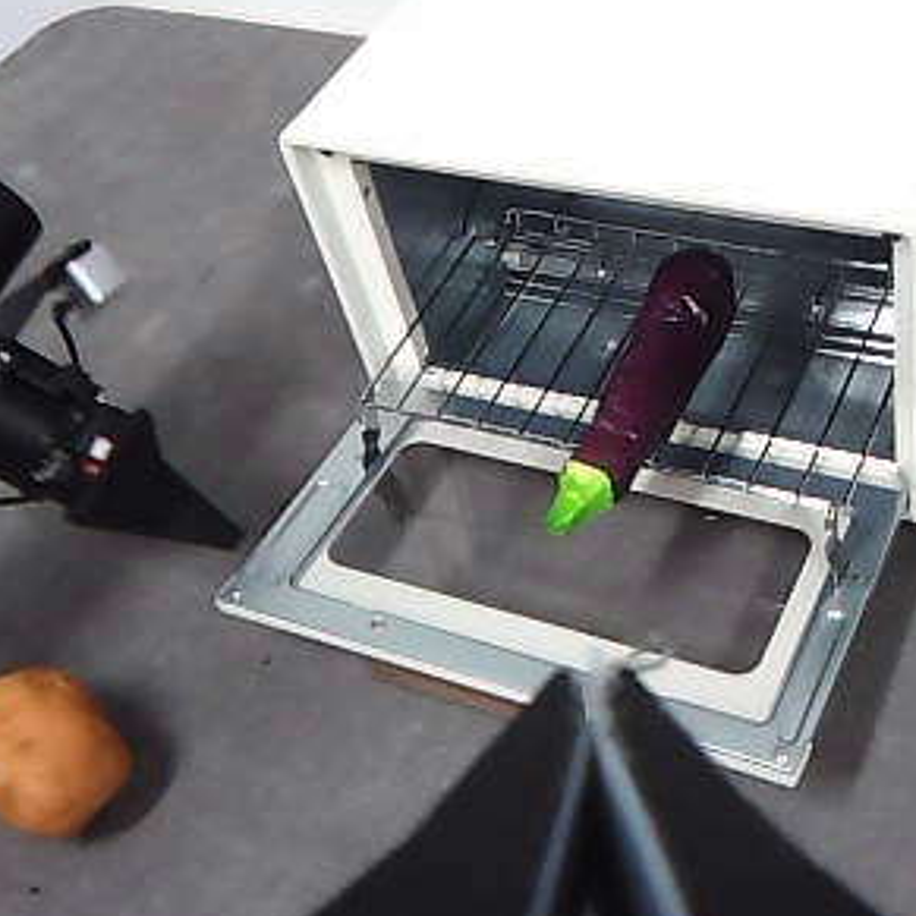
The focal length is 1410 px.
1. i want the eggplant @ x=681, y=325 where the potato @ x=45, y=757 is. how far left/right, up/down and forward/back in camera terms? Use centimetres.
left: 27.8 centimetres, down: 19.0 centimetres, back: 3.3 centimetres
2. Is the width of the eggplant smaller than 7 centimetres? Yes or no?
yes
